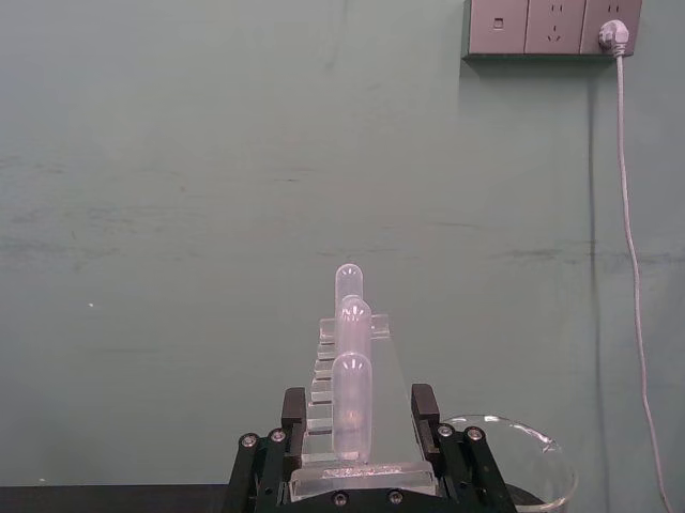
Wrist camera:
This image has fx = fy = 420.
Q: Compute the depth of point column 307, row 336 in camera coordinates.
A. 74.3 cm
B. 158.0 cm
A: A. 74.3 cm
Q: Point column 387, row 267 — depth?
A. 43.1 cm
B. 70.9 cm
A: B. 70.9 cm
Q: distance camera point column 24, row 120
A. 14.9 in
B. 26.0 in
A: B. 26.0 in
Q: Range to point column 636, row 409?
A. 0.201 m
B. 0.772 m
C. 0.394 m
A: B. 0.772 m
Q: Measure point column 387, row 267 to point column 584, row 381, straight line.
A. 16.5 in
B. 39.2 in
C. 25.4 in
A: A. 16.5 in
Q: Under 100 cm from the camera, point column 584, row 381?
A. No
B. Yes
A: B. Yes
